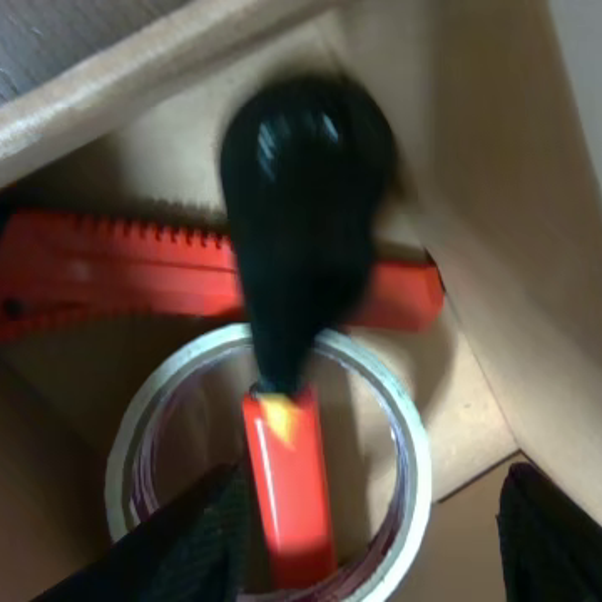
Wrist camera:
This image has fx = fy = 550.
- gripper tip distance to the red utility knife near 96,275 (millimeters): 101
